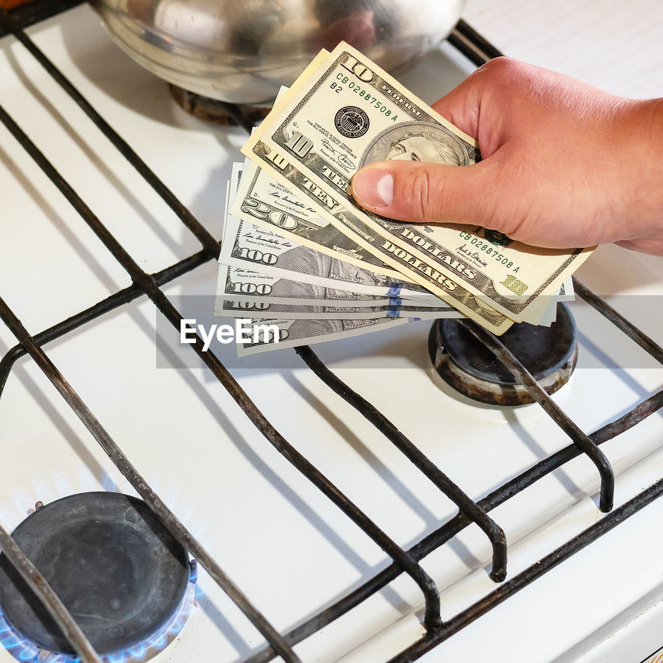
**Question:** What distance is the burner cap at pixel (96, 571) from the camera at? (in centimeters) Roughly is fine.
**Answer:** 65 cm or so.

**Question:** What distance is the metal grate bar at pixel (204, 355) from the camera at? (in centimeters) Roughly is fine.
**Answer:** 69 cm or so.

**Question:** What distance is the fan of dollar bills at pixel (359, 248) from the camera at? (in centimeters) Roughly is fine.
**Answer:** 74 cm or so.

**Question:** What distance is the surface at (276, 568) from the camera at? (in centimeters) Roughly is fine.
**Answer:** 67 cm or so.

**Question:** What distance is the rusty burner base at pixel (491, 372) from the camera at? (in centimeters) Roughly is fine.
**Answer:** 72 cm or so.

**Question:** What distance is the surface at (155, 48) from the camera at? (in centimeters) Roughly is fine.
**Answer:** 76 cm or so.

